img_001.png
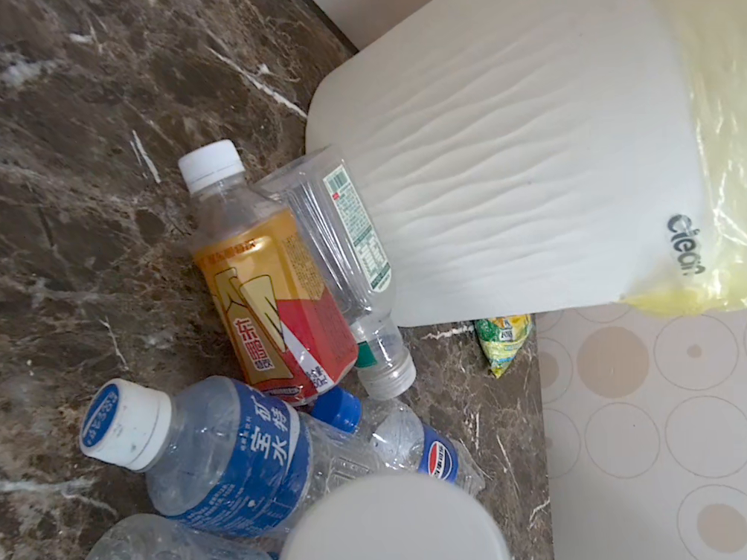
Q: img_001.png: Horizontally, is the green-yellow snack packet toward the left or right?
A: right
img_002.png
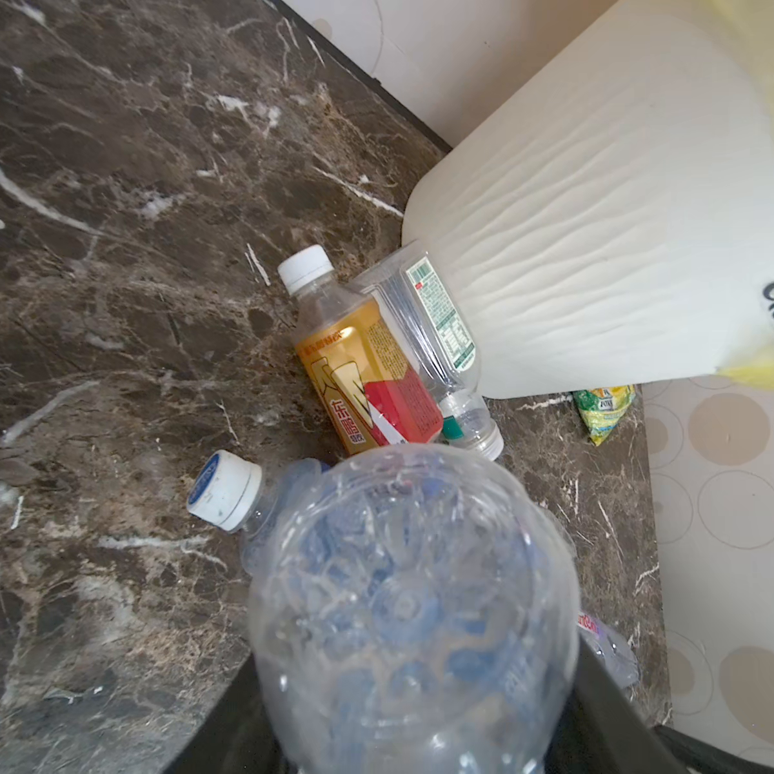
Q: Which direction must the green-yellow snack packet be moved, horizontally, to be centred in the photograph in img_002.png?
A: left
